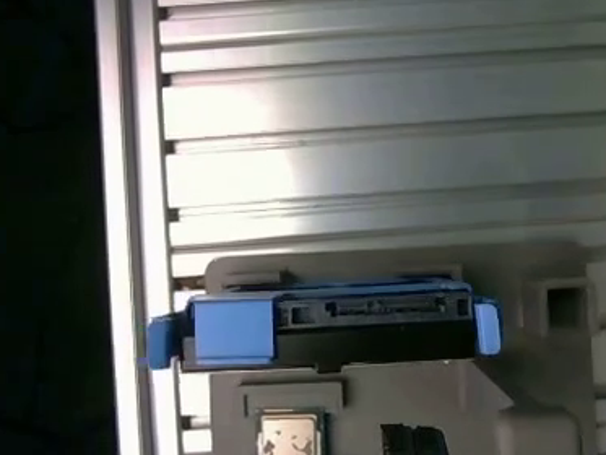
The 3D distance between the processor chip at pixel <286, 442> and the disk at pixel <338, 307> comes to 6.5 in.
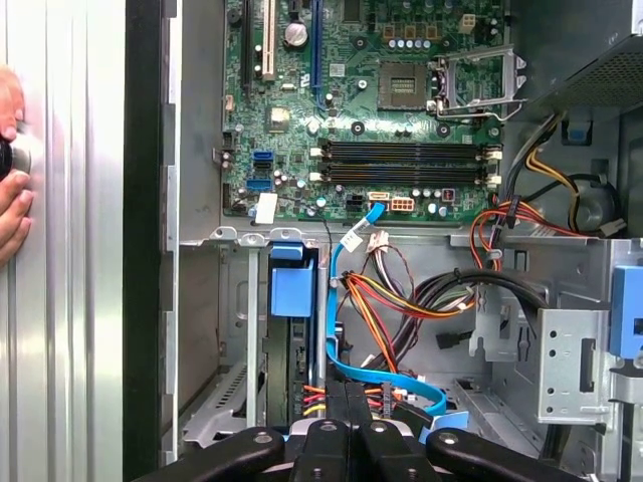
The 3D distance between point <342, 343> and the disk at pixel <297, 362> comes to 5.1 in.
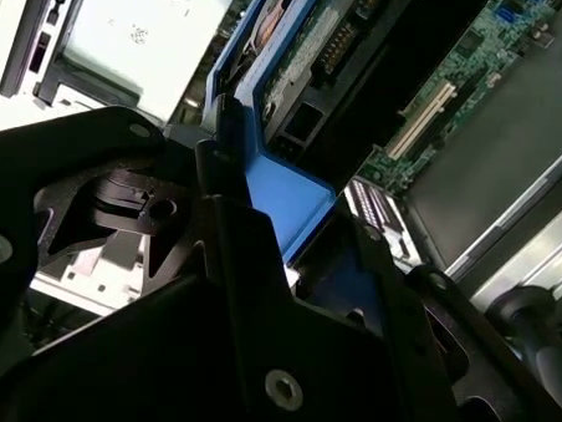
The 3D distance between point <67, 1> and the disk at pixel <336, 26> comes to 8.0 in.
